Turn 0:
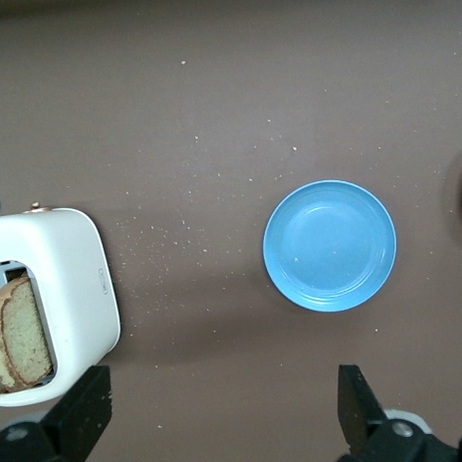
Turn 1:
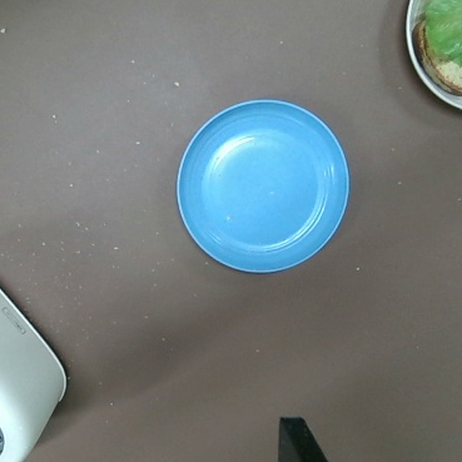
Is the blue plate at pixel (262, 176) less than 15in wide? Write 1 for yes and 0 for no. 1
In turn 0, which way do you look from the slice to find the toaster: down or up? up
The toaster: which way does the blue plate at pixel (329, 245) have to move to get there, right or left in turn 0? left
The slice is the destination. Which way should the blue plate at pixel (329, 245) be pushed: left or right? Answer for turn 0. left
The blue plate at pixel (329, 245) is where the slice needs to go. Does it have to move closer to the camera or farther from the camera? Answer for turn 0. farther
